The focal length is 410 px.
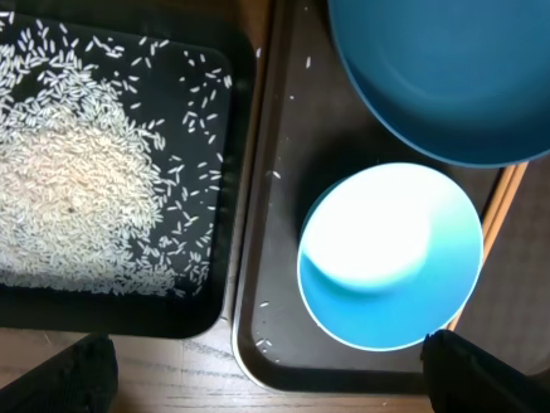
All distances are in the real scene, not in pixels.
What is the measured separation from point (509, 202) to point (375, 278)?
115mm

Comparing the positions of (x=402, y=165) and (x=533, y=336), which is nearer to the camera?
(x=402, y=165)

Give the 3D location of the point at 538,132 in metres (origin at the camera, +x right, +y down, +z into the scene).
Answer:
(0.171, -0.048, 0.267)

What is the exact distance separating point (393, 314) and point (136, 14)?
25.6 cm

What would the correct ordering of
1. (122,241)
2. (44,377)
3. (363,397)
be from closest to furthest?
1. (44,377)
2. (122,241)
3. (363,397)

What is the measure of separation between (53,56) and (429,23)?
0.239 metres

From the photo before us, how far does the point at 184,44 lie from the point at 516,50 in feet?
0.732

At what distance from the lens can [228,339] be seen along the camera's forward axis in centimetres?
30.0

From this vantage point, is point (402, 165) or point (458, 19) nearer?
point (402, 165)

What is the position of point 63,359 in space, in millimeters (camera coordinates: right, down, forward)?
(-41, 30, 78)

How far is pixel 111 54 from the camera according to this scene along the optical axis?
245 mm

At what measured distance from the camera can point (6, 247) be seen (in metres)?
0.255

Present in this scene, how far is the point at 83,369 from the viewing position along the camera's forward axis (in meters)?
0.082

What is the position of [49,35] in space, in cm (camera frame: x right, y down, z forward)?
(-13.3, -10.1, 23.7)

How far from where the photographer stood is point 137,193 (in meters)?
0.263

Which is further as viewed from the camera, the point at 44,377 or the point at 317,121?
the point at 317,121

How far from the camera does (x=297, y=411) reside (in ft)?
1.059

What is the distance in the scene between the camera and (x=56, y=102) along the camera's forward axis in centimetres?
24.5

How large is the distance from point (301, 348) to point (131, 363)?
0.124m

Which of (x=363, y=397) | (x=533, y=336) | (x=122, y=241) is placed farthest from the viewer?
(x=533, y=336)

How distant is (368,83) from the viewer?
266mm

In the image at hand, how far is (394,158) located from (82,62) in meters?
0.211

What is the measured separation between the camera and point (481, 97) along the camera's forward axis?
28.3cm
